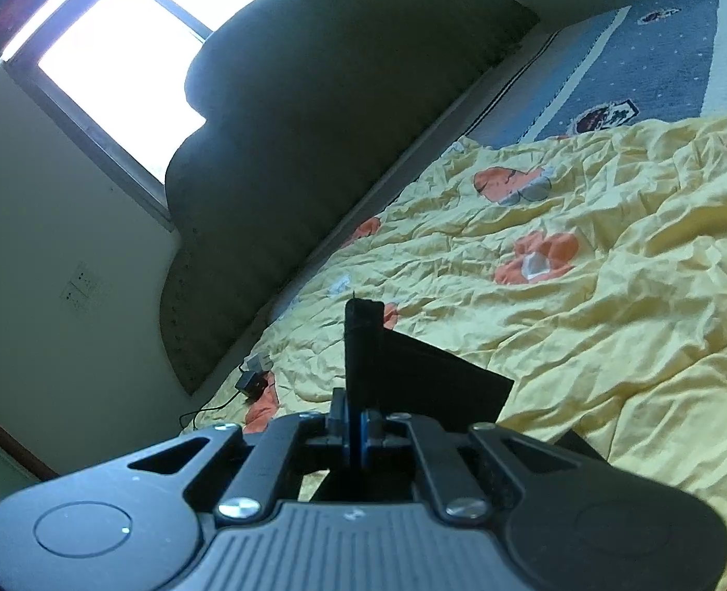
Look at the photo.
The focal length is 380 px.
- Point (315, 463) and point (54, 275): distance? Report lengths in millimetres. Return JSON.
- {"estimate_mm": 1411}
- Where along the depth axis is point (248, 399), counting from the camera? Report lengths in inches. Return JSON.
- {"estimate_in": 27.3}
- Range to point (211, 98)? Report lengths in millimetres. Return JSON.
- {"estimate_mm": 1069}
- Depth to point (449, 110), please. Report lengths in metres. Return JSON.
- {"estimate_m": 1.286}
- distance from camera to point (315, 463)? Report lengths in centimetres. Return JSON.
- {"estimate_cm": 8.6}
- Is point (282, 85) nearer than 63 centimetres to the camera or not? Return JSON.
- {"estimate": false}
